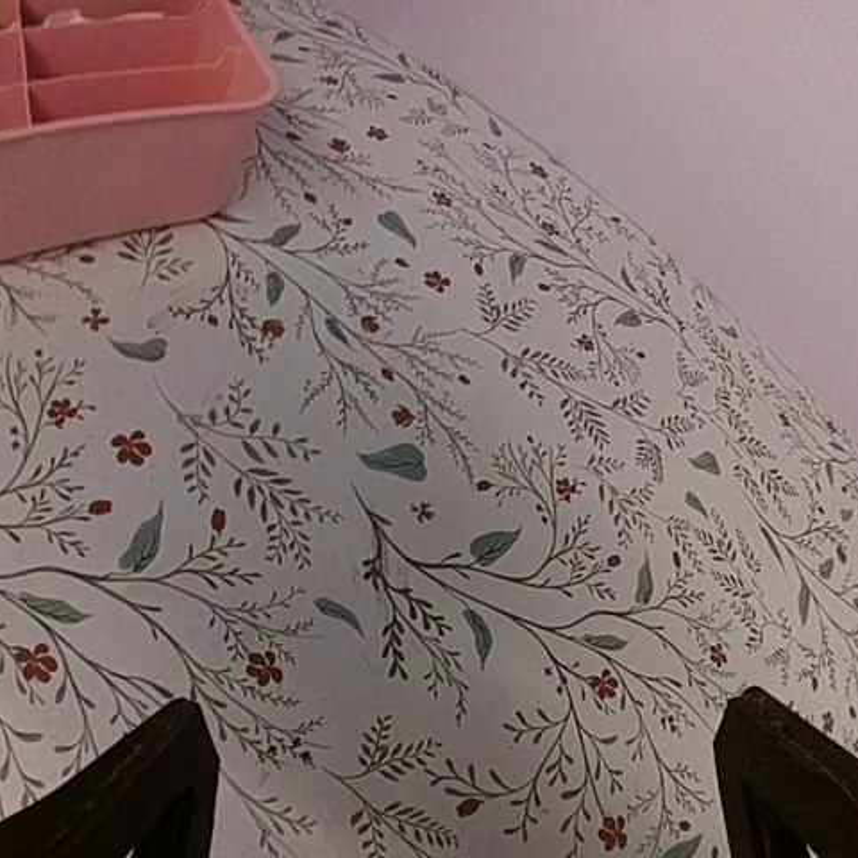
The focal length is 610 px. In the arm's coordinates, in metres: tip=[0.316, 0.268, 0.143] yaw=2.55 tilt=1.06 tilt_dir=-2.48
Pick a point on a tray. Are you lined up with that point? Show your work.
Tray: at (36, 138)
Going straight down, the gripper lands at: (282, 737)
Offset right in the image ≈ -0.149 m
Offset up in the image ≈ 0.188 m
Image right, in the arm's axes = (cos(yaw), sin(yaw)) = (cos(2.55), sin(2.55)) = (-0.830, 0.558)
Image up, in the arm's axes = (-sin(yaw), cos(yaw)) = (-0.558, -0.830)
Move = offset right × image right + offset up × image up = -0.149 × (-0.830, 0.558) + 0.188 × (-0.558, -0.830) = (0.019, -0.239) m
Target = tip + move = (0.316, 0.268) + (0.019, -0.239) = (0.335, 0.029) m
Length of the move = √(0.019² + (-0.239)²) = 0.240 m
Lined up (within 0.02 m)? 0.240 ≥ 0.02, so no
